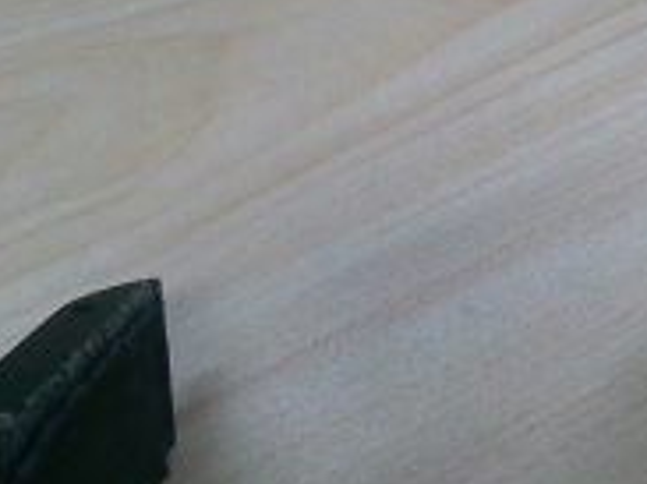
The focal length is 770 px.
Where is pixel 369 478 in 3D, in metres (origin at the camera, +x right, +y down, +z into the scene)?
(0.007, 0.033, 0.105)

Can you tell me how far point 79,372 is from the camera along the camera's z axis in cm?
7.5

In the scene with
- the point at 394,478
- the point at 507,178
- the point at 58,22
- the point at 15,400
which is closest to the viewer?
the point at 15,400

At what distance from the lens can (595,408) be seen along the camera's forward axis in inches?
4.18

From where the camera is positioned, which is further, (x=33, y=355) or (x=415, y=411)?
(x=415, y=411)

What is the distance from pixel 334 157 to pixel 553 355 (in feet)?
0.164

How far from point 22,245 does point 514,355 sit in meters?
0.082

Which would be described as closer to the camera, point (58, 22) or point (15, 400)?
point (15, 400)

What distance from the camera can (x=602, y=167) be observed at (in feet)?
0.415

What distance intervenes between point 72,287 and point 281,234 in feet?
0.111

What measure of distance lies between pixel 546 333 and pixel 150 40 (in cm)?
9.3

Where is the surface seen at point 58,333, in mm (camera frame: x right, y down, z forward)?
(-27, 9, 81)

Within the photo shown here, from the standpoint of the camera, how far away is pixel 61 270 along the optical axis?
0.128m

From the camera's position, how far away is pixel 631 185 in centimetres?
12.4

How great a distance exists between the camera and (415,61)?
142mm

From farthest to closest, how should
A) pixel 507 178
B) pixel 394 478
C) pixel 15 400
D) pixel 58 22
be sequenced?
pixel 58 22 > pixel 507 178 > pixel 394 478 > pixel 15 400

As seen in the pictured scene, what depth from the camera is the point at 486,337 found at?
0.373 feet

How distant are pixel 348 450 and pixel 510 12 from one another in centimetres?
8.9

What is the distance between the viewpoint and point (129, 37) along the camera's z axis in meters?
0.153

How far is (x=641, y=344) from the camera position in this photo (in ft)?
0.361

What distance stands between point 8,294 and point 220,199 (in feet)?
0.120

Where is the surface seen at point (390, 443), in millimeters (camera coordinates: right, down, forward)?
(10, 29, 107)
